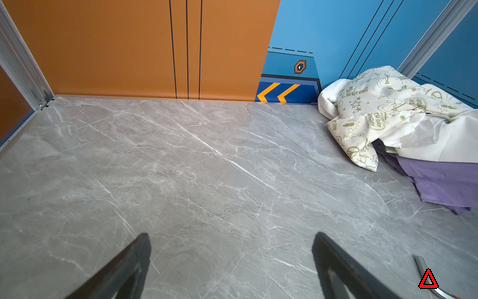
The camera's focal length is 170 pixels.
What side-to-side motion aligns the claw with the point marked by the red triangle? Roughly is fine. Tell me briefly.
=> It's 314 mm right.
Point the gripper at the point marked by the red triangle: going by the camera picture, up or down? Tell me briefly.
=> Down from the camera's view.
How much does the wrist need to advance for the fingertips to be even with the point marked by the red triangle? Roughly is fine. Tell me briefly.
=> 87 mm forward.
